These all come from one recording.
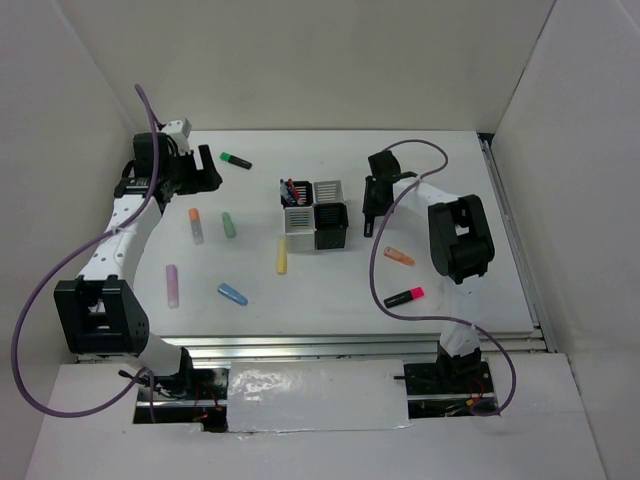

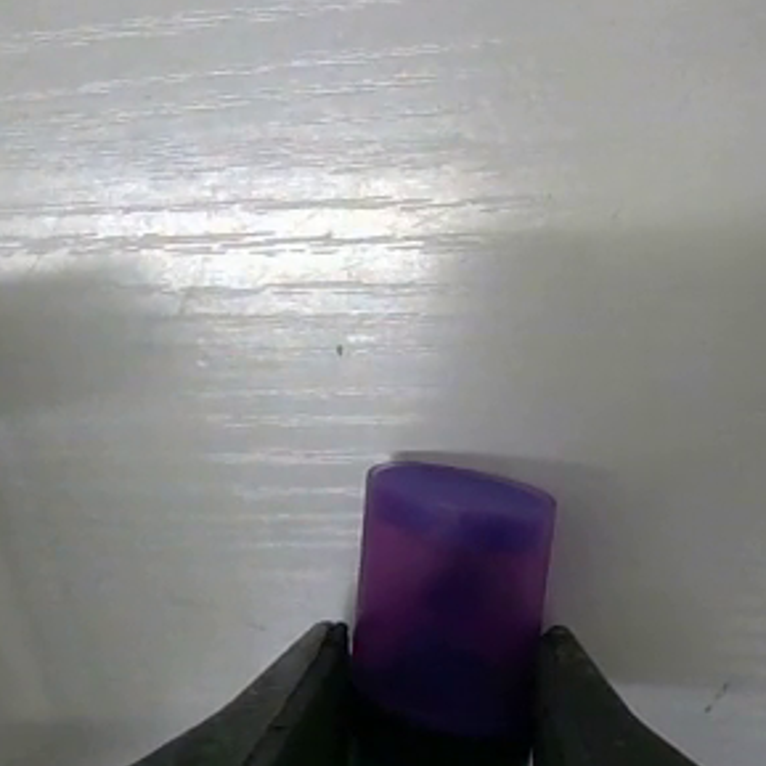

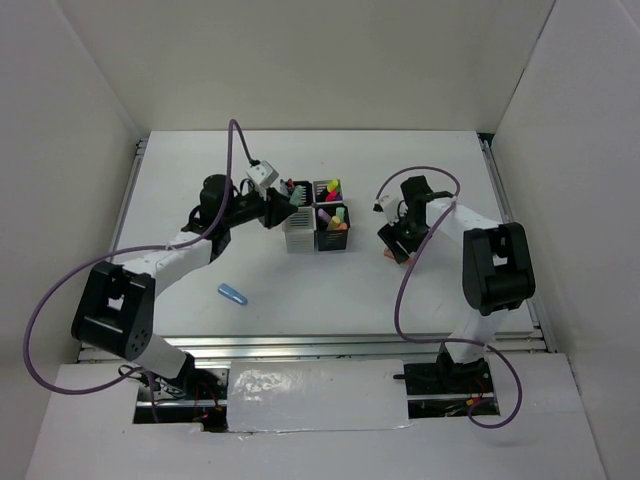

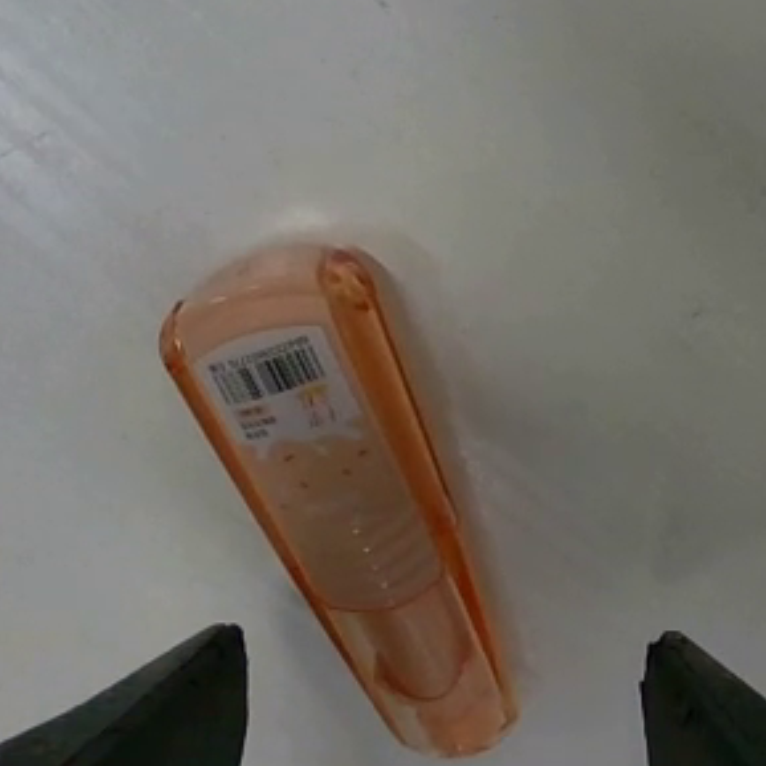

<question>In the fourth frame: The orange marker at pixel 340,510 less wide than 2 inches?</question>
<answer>Yes</answer>
